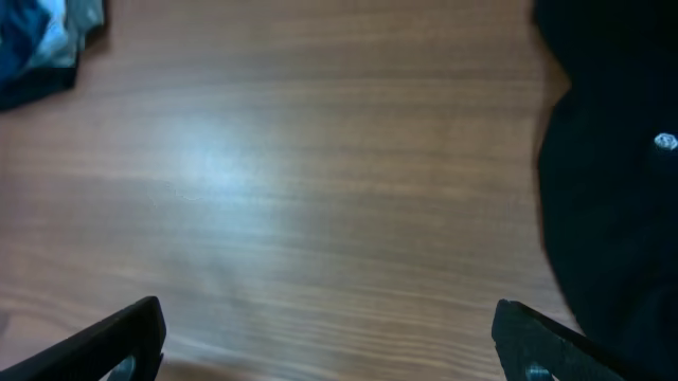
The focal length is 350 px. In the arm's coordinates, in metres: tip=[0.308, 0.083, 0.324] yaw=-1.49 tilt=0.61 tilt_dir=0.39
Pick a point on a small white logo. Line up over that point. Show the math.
Small white logo: at (664, 142)
Where the gripper would land: (395, 259)
Error right in the picture ≈ 0.284 m
Error up in the picture ≈ 0.124 m
Picture right, in the arm's axes = (cos(yaw), sin(yaw)) = (cos(-1.49), sin(-1.49)) = (0.081, -0.997)
Picture up, in the arm's axes = (-sin(yaw), cos(yaw)) = (0.997, 0.081)
Move = error right * picture right + error up * picture up = 0.284 * (0.081, -0.997) + 0.124 * (0.997, 0.081) = (0.147, -0.273) m
Target = tip + move = (0.308, 0.083) + (0.147, -0.273) = (0.455, -0.190) m
Distance to move = sqrt(0.147^2 + (-0.273)^2) = 0.310 m
Already lined up (within 0.02 m)? 0.310 >= 0.02, so no
